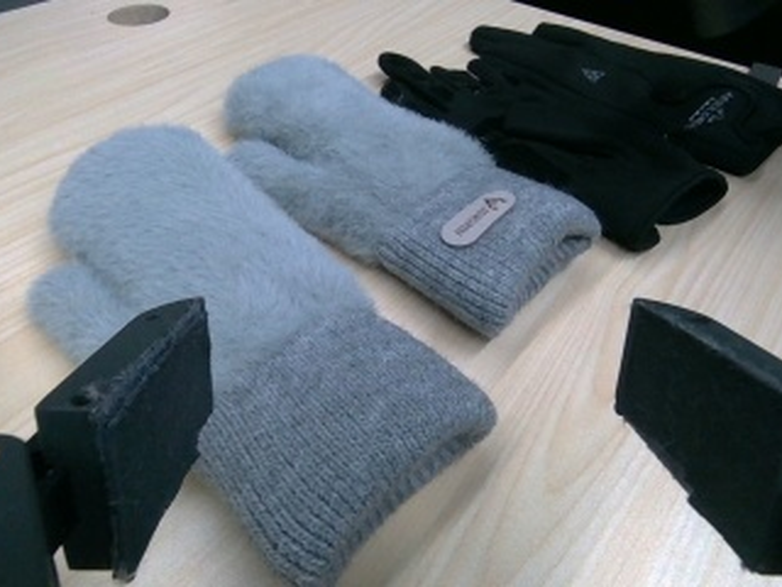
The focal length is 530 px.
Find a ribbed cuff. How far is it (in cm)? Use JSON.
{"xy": [345, 419], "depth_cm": 15.2}
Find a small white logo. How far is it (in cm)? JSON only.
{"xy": [475, 218], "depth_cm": 21.4}
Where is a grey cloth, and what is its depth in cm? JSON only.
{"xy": [375, 174], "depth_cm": 23.8}
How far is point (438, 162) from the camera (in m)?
0.25
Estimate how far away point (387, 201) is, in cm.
22.9
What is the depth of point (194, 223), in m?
0.21
